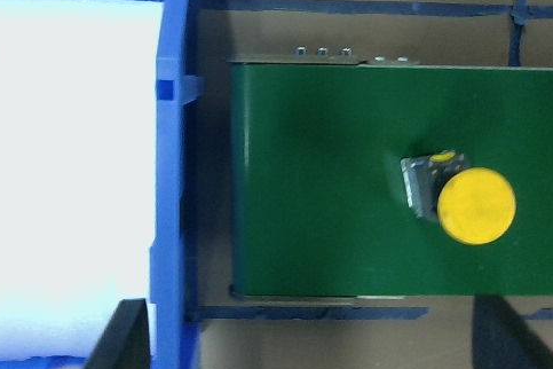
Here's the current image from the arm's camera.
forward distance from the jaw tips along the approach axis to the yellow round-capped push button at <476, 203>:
4.7 in
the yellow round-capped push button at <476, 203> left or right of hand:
right
